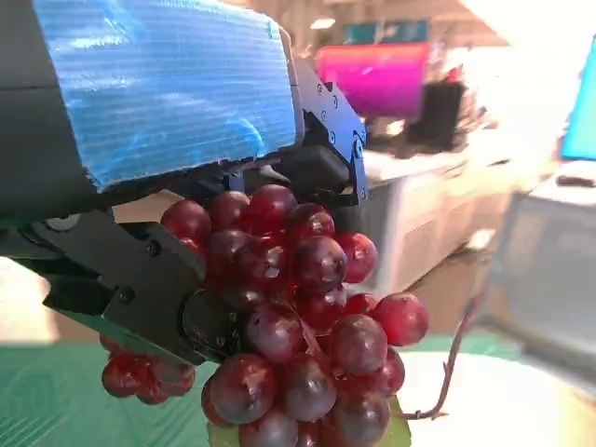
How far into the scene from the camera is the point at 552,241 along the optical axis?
0.925 m

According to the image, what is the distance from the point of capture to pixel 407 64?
1852 mm

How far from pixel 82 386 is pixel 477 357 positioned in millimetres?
404

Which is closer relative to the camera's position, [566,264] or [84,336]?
[84,336]

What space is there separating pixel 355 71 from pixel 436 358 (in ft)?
6.187

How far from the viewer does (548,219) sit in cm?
91.5

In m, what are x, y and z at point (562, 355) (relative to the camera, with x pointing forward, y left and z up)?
(0.969, -0.714, -0.347)

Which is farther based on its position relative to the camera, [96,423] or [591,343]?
[591,343]

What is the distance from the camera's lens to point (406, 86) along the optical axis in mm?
1873

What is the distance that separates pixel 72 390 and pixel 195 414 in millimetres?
118

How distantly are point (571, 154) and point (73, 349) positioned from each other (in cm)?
141.1

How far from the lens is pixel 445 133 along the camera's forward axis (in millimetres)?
2021

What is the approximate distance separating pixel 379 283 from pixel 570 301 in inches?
45.68

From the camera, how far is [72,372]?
34.8cm

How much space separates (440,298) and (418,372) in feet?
6.283

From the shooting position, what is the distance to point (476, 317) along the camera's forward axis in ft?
3.549

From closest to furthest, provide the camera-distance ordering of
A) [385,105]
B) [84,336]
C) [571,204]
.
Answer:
[84,336] → [571,204] → [385,105]

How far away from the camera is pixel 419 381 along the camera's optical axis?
1.188 feet

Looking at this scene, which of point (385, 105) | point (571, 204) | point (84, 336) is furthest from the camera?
point (385, 105)

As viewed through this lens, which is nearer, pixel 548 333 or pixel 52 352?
pixel 52 352

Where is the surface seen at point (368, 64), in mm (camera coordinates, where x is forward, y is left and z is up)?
(1957, -386, 868)

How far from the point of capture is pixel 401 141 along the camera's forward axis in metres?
2.132

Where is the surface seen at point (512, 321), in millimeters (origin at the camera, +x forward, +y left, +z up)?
(1024, -611, -271)
